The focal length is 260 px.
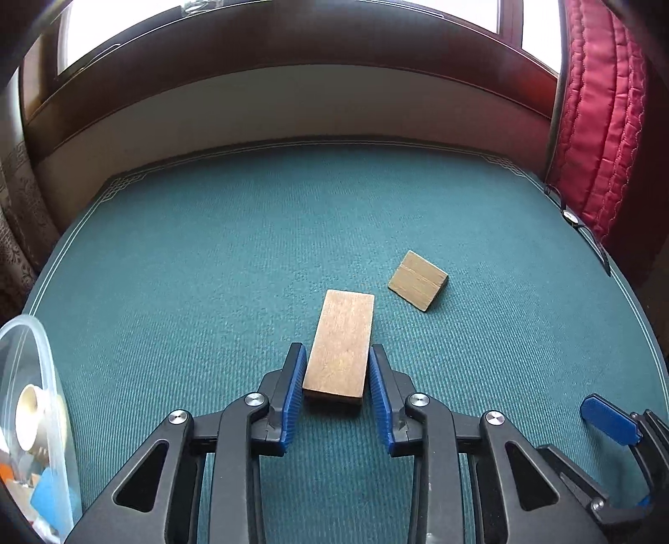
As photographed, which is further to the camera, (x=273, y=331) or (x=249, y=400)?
(x=273, y=331)

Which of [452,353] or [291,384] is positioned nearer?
[291,384]

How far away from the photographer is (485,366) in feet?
0.42

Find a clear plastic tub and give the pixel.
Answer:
(37, 419)

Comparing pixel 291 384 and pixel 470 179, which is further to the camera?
pixel 470 179

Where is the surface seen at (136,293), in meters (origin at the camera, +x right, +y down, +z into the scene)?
(-0.149, 0.009, 0.151)

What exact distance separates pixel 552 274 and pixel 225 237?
0.30m

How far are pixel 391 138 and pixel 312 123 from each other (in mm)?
126

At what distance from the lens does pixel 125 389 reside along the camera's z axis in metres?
0.10

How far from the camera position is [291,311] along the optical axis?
5.89 inches

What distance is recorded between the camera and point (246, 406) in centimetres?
7.6

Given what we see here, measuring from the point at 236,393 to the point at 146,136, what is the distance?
407 mm

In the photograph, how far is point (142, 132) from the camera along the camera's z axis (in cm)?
26.5

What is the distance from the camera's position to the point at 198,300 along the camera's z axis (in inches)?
5.94

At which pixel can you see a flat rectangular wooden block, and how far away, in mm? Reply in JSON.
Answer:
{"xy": [340, 343], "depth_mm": 120}

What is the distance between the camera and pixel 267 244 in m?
0.19

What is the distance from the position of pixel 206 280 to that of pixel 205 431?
0.12m

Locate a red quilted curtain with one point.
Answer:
(597, 126)

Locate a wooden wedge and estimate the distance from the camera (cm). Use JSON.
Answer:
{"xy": [417, 280], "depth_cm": 15.2}

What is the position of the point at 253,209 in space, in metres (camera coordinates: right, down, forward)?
(-0.073, -0.065, 0.216)

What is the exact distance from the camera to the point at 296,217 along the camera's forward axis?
0.21 m
